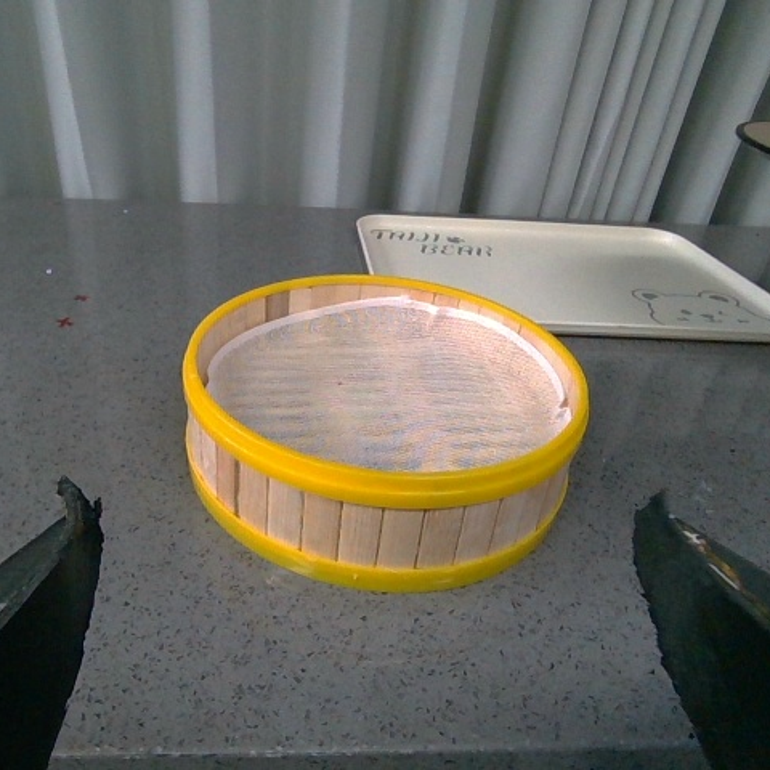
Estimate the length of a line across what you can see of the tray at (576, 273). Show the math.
True size: about 38.8 cm
Opposite edges: (367, 268), (761, 288)
Apparent size = sqrt((761 - 367)^2 + (288 - 268)^2) = 395 px
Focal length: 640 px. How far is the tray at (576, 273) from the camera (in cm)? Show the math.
Distance = focal length * true size / apparent size = 640 * 38.8 / 395 = 62.9 cm
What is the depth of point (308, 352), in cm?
42.3
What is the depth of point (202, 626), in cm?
27.2
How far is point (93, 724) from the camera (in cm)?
23.4
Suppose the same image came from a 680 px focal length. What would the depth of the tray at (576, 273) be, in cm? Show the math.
Distance = focal length * true size / apparent size = 680 * 38.8 / 395 = 66.8 cm
